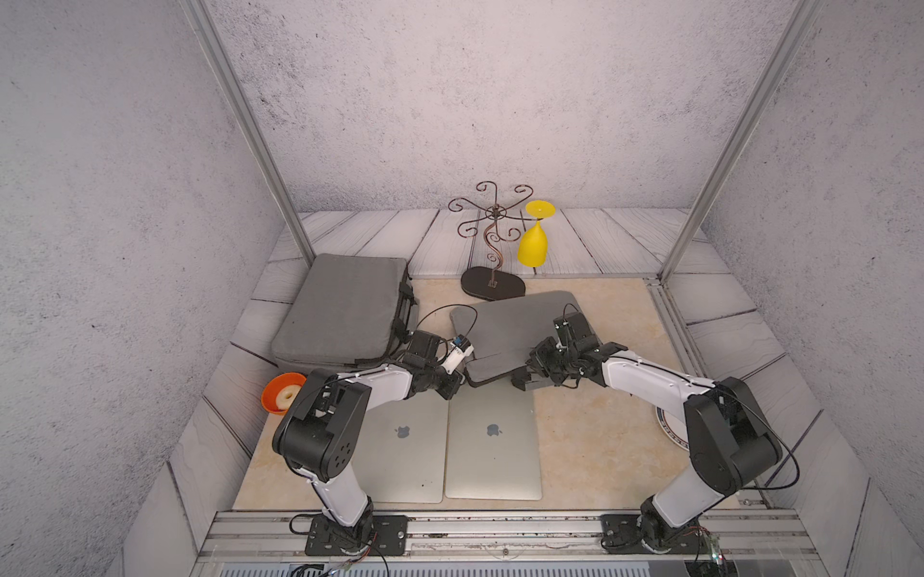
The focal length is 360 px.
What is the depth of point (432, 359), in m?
0.81
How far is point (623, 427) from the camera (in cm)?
89.6
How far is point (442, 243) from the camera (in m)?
1.17
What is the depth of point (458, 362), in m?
0.86
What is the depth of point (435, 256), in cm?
121.0
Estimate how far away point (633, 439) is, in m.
0.88
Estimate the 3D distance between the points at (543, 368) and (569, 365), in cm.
7.6
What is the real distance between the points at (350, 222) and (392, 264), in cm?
17.7
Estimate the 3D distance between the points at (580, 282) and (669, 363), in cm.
36.6
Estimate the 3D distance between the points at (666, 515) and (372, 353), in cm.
71.6
